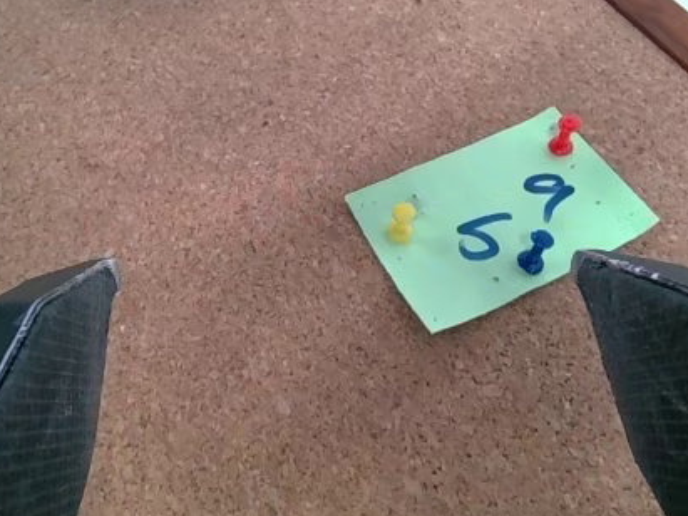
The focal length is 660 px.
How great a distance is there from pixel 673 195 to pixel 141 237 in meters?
0.165

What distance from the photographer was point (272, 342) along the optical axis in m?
0.187

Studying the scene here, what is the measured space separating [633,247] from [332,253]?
89 millimetres

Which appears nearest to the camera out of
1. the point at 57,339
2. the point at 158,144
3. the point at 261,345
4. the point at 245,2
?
the point at 57,339

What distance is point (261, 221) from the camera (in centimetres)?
20.5

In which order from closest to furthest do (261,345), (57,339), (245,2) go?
(57,339) → (261,345) → (245,2)

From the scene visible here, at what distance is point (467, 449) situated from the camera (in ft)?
0.570

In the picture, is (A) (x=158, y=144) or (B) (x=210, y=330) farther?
(A) (x=158, y=144)

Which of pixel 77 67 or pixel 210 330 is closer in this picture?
pixel 210 330

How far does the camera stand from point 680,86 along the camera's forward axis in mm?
226

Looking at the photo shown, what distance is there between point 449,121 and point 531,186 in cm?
3.5

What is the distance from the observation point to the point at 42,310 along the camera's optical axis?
7.2cm

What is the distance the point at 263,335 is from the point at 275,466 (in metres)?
0.036

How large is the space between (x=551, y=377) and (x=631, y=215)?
0.058 metres

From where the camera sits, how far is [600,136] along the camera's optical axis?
21.8 centimetres

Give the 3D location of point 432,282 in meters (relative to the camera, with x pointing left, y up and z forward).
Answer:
(-0.025, -0.007, 0.194)

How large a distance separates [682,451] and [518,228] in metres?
0.128

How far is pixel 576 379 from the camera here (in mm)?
182

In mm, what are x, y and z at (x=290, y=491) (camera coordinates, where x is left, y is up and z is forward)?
(14, -60, 169)

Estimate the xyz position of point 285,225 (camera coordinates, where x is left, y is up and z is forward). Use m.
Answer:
(0.019, 0.010, 0.205)

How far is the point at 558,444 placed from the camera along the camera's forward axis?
0.174 m

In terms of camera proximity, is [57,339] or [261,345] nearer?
[57,339]

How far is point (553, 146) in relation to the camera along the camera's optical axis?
0.698 ft
